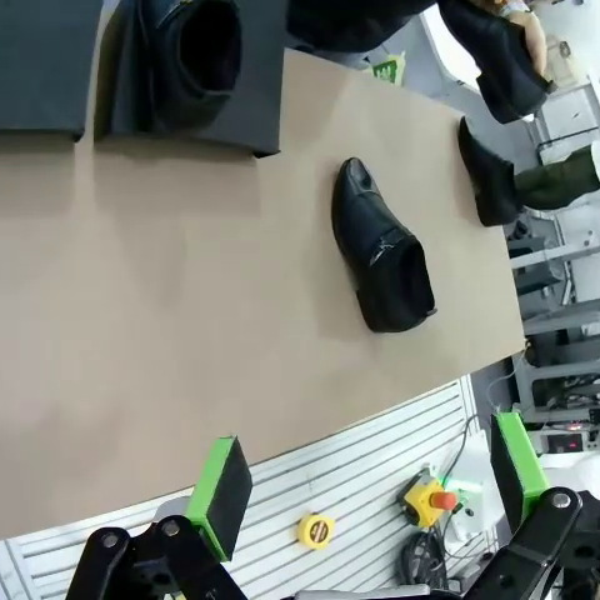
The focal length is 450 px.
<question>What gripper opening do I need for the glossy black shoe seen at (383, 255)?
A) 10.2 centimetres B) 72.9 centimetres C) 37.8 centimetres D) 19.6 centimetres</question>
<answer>A)</answer>
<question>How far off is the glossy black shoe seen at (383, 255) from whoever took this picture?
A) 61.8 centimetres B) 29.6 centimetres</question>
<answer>A)</answer>
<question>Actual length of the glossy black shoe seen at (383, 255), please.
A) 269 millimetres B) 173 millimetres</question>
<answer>A)</answer>
